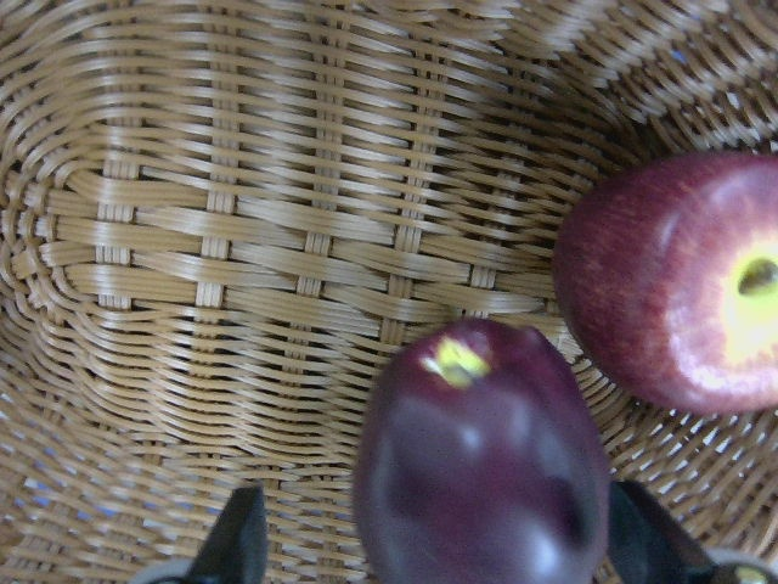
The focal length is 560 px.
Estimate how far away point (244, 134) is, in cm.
18.0
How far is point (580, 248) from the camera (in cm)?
16.9
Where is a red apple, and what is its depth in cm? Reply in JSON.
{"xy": [665, 254], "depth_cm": 14.7}
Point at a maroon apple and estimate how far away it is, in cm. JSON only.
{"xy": [481, 471], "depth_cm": 15.2}
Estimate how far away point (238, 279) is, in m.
0.195
